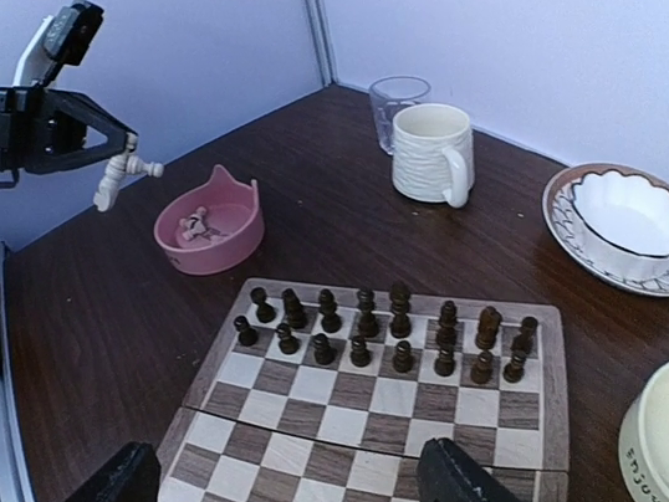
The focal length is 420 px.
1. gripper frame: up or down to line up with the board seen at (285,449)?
down
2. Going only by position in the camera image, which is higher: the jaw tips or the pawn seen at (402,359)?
the pawn seen at (402,359)
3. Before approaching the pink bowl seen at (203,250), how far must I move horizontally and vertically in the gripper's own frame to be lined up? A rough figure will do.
left 9 cm, down 10 cm
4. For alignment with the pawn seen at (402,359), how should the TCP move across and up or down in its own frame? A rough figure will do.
right 8 cm, down 11 cm
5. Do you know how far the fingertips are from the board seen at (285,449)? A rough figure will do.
20 cm
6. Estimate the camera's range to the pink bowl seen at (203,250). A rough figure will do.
44 cm
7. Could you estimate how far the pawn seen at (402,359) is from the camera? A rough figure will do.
29 cm
